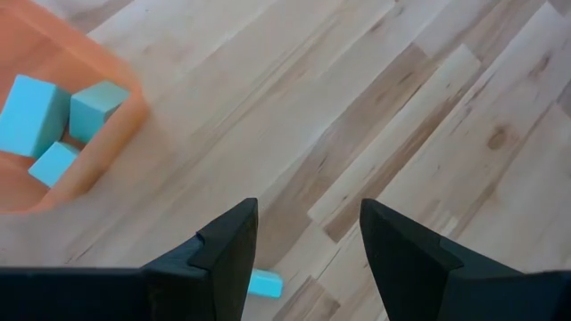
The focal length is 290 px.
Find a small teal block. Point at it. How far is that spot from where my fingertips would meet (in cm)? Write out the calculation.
Where the fingertips would meet: at (314, 213), depth ~ 11.0 cm
Small teal block: at (95, 102), depth ~ 23.9 cm
Ahead = object depth - fingertip depth = 23.9 - 11.0 = 12.9 cm
Right of the fingertips ~ -17.0 cm
Down from the fingertips ~ -7.0 cm
Straight-line distance = sqrt(ahead**2 + right**2 + down**2) = sqrt(12.9**2 + (-17.0)**2 + (-7.0)**2) = 22.5 cm
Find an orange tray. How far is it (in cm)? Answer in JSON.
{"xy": [48, 53], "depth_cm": 26.1}
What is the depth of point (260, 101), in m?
0.293
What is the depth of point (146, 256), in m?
0.257
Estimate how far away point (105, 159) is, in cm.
24.8
